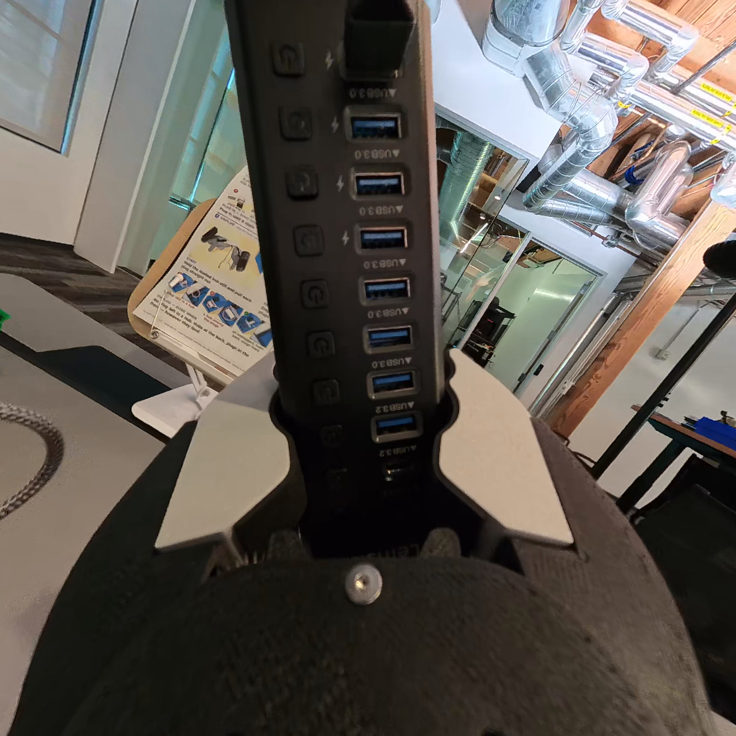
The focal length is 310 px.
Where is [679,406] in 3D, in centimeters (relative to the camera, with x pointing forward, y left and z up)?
(422.5, -426.2, -53.2)

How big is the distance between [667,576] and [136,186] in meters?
4.046

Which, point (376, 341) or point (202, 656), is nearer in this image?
point (202, 656)

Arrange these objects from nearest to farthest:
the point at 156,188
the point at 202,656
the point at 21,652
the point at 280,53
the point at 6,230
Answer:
1. the point at 202,656
2. the point at 280,53
3. the point at 21,652
4. the point at 6,230
5. the point at 156,188

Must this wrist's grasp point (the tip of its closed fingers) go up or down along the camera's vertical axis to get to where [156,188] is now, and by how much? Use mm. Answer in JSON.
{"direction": "up", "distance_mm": 1703}

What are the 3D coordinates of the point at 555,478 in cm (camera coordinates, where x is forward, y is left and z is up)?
(7.2, -4.4, -2.6)

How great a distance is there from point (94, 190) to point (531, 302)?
5.239 meters

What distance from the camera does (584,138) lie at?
7.056 ft

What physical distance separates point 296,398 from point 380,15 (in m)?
0.091

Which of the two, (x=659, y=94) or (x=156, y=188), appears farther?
(x=156, y=188)

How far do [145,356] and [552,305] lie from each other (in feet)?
15.099

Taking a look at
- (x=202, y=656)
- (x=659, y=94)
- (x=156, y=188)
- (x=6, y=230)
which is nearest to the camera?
(x=202, y=656)

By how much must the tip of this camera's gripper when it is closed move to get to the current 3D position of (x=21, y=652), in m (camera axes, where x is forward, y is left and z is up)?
(0.075, 0.246, -0.209)

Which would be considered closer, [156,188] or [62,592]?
[62,592]

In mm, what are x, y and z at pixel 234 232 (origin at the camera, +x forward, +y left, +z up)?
(448, 194, 196)

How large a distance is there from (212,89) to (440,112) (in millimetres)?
2655

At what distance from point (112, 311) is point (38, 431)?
7.886 ft

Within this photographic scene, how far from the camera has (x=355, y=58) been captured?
0.073 meters

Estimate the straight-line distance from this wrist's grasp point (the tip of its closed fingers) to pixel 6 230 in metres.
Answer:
3.662

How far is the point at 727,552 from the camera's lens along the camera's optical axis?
3.181 ft

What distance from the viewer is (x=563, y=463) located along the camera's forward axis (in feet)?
0.249

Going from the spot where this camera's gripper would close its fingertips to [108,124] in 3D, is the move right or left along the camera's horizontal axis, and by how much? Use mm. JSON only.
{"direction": "left", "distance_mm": 2138}

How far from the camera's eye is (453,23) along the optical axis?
7.199ft

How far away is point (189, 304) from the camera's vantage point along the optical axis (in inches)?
17.11

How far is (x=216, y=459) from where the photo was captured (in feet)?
0.253

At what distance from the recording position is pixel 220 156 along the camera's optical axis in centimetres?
387.1

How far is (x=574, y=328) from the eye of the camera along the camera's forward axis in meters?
3.677
